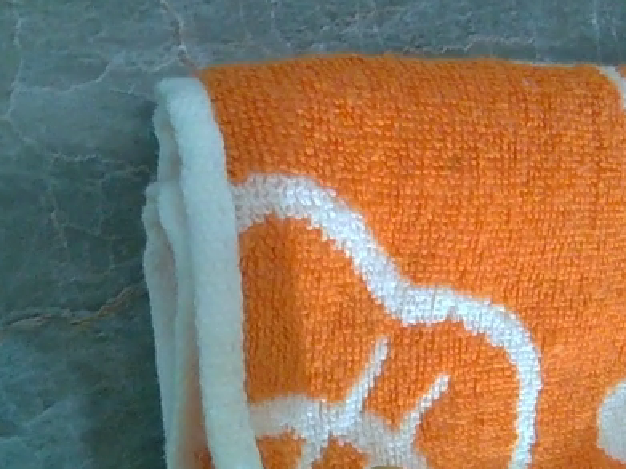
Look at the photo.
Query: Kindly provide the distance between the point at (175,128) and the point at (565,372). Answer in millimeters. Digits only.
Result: 88
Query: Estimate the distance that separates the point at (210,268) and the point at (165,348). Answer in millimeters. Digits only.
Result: 29
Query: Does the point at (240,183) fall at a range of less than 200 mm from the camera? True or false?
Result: true
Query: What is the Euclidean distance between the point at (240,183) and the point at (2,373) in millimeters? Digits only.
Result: 55
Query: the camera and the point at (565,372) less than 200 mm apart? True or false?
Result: true
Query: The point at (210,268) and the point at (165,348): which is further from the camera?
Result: point at (165,348)
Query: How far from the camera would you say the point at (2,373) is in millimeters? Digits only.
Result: 103
